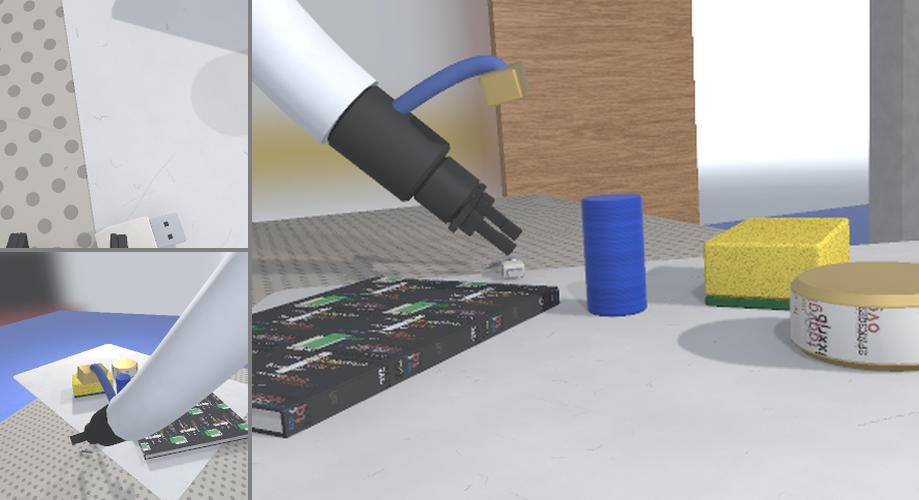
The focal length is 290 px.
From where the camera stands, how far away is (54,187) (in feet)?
0.435

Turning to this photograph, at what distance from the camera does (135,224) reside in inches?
4.53

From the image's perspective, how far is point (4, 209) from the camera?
13.0cm

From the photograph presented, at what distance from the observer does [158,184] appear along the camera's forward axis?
130mm

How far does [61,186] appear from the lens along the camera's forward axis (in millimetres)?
132

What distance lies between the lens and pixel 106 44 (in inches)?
6.11
